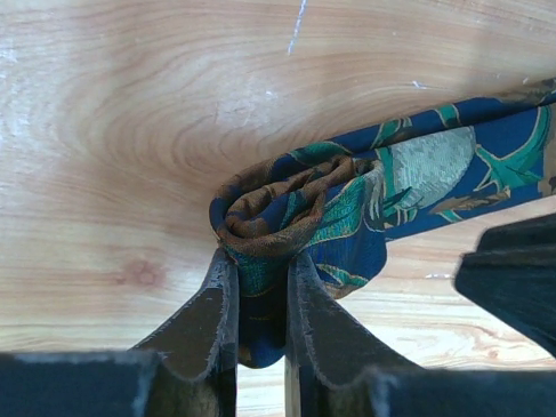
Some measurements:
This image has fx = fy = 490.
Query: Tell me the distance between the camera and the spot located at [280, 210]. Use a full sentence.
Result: The scene depth at the spot located at [280, 210] is 13.6 cm.
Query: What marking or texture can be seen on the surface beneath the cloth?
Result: The surface has a wood grain pattern with a few pale scuff marks.
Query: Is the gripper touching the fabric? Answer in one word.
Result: Yes
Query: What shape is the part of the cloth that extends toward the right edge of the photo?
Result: It is a long, flat strip.
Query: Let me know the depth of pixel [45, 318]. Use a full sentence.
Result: Relative to the camera, pixel [45, 318] sits at a depth of 17.2 cm.
